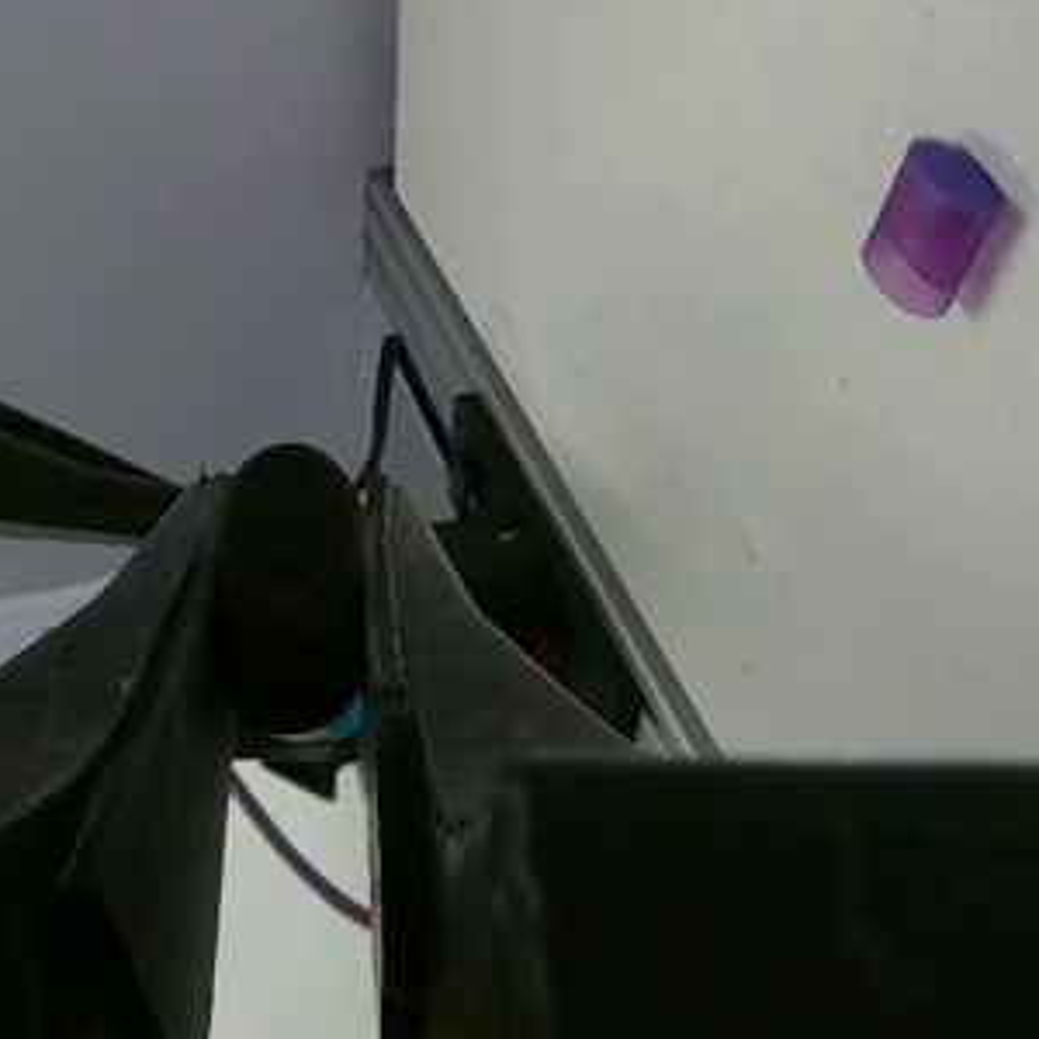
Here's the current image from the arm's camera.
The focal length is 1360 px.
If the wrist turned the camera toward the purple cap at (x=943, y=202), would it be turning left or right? Right.
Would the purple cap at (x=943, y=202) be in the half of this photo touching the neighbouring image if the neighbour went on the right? Yes.
